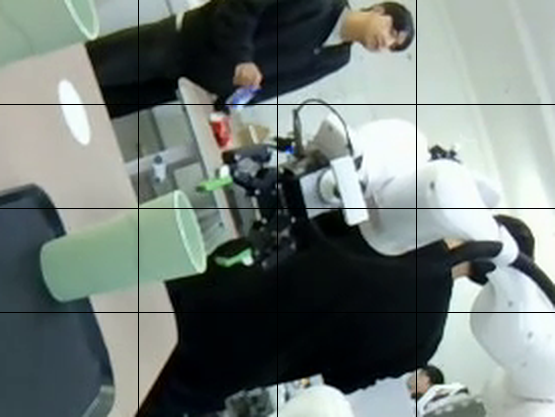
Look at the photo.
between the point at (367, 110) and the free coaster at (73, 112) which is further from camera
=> point at (367, 110)
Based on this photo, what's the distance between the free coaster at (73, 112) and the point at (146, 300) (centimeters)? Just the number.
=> 30.3
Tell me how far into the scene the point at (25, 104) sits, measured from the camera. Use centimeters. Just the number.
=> 83.4
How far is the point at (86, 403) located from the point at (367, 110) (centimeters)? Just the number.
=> 460.7
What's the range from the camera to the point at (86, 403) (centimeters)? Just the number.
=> 73.7
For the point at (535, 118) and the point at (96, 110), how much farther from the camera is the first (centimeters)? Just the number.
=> 319.7
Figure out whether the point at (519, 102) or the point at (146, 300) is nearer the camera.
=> point at (146, 300)
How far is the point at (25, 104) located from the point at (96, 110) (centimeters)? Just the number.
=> 29.9
